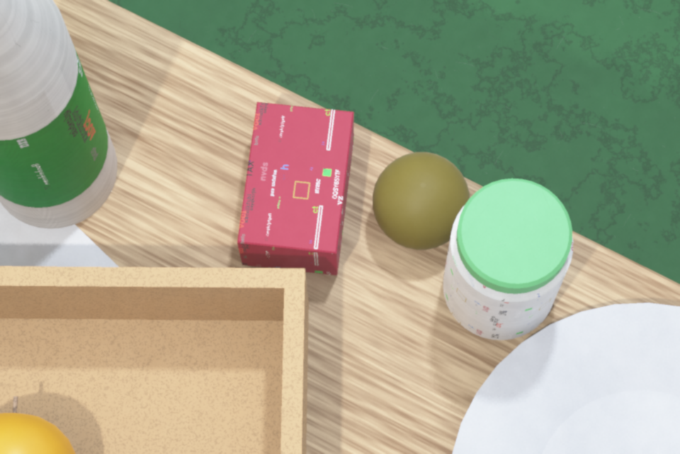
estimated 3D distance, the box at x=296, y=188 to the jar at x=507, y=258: 0.143 m
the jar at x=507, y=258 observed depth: 0.877 m
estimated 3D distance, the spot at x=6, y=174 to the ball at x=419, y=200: 0.229 m
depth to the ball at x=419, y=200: 0.945 m
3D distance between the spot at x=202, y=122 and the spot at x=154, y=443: 0.198 m
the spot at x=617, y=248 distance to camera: 1.800 m
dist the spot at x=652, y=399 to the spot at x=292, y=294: 0.220 m
